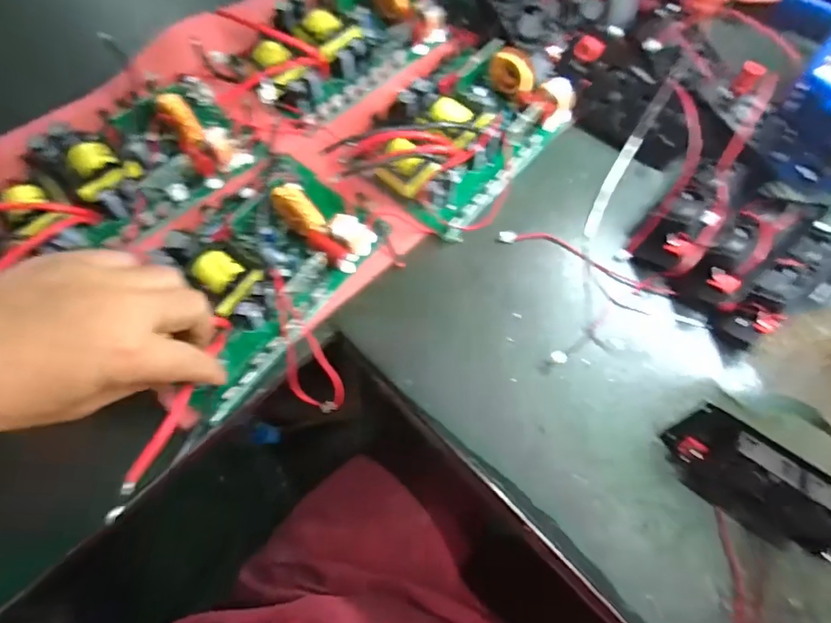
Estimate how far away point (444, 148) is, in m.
0.406
